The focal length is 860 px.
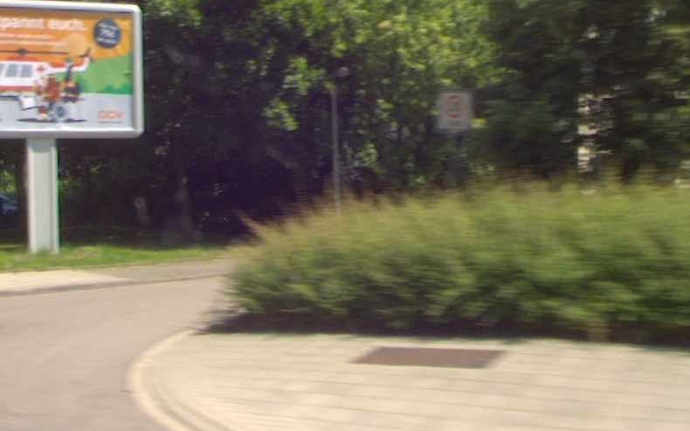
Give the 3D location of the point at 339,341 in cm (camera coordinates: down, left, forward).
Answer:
(118, 7, 843)

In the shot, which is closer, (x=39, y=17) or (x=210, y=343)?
(x=210, y=343)

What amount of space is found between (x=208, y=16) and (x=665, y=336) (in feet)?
49.5

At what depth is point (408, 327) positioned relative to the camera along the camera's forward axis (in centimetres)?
880

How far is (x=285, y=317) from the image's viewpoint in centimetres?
956

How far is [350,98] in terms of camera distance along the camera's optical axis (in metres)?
26.3

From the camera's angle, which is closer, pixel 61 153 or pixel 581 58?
pixel 581 58

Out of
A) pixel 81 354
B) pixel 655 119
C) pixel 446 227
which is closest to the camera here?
pixel 81 354

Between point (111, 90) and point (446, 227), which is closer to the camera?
point (446, 227)

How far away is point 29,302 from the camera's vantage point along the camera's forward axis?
1231 centimetres

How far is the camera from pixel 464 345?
25.8 feet

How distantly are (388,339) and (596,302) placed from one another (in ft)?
6.32

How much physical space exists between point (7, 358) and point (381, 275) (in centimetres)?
378

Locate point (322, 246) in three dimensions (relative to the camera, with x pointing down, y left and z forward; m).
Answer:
(0.33, 0.27, 9.57)

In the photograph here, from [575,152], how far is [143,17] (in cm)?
1183

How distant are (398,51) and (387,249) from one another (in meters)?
14.1

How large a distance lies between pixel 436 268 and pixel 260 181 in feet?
70.3

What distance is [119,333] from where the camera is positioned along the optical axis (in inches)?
380

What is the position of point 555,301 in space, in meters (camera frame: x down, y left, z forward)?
(0.75, -1.89, 8.03)

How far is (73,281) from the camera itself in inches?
582

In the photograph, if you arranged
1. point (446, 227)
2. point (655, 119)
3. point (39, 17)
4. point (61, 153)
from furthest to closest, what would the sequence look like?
point (61, 153)
point (39, 17)
point (655, 119)
point (446, 227)

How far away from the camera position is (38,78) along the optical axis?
59.1 ft

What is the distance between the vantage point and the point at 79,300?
12420 mm
